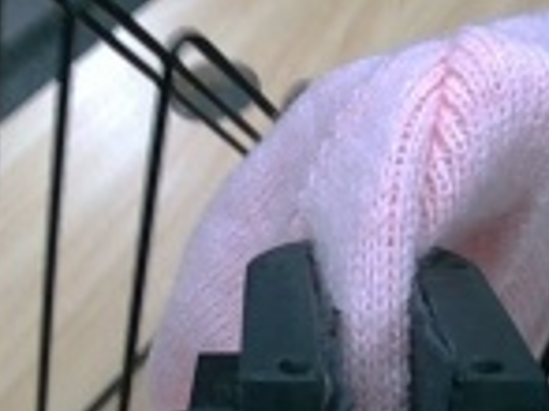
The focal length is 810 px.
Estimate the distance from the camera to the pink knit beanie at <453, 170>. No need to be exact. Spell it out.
One hundred one millimetres
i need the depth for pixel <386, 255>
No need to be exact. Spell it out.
Ninety-five millimetres
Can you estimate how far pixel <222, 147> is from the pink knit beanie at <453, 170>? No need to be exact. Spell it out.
Three hundred twelve millimetres
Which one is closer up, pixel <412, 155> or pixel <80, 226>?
Pixel <412, 155>
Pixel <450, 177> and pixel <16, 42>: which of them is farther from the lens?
Pixel <16, 42>
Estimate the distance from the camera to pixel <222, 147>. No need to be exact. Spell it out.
Four hundred nine millimetres
